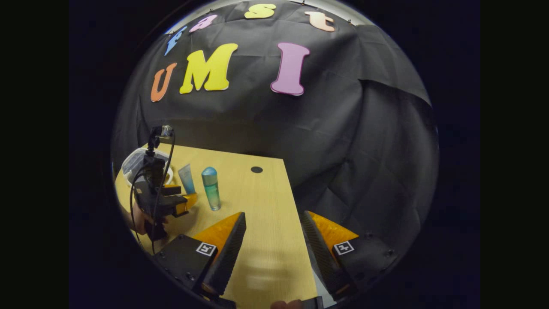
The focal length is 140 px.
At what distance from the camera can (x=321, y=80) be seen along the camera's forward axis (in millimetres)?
610

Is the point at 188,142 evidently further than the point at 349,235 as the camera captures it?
Yes

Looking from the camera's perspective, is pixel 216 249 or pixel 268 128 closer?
pixel 216 249

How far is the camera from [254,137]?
2.530 feet

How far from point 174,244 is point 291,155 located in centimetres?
81.8

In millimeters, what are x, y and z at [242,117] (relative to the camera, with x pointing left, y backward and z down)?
(153, -703, -304)

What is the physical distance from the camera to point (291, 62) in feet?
1.74

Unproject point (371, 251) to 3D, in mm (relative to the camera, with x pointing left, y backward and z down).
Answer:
(-61, -54, 58)

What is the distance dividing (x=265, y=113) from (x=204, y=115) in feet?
1.13

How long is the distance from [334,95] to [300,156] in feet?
1.57

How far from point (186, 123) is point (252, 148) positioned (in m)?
0.45

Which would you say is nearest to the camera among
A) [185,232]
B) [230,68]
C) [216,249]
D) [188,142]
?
[216,249]

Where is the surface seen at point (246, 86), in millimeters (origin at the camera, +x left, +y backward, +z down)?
(127, -602, -473)

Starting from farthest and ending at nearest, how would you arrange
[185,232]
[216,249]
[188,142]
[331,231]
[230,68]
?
[188,142] > [230,68] > [185,232] > [331,231] > [216,249]

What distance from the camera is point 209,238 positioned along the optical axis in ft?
0.29

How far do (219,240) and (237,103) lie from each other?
0.73m

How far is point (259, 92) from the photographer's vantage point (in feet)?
2.06

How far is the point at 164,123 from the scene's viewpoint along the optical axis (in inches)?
25.90

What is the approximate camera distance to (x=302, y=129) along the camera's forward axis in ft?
2.50

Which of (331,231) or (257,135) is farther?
(257,135)

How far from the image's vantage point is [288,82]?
0.60m

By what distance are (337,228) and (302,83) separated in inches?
30.43

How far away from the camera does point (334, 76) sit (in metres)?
0.60
